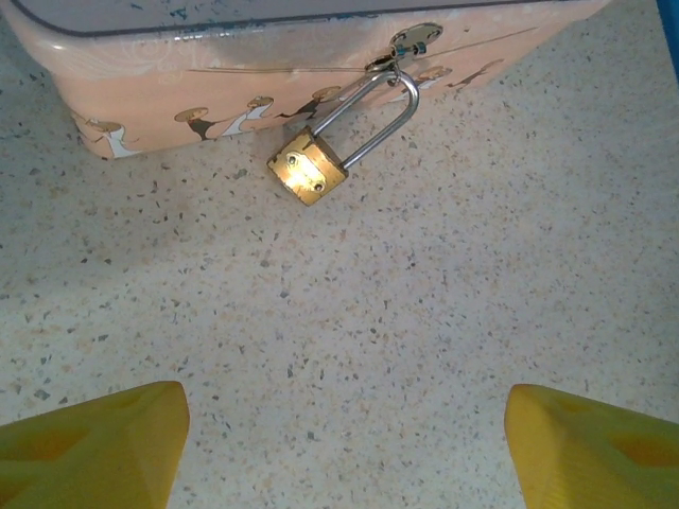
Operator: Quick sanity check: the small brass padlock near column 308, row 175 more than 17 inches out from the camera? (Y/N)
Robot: N
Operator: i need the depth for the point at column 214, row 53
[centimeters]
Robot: That's 12.1 centimeters.
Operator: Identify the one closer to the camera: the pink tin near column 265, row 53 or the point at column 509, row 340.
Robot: The nearer one is the pink tin near column 265, row 53.
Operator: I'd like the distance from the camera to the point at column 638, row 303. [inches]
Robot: 11.8 inches from the camera.
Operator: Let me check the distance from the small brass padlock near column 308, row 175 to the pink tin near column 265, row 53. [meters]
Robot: I get 0.067 meters.
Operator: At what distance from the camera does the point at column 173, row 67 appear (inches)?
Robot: About 4.7 inches from the camera.
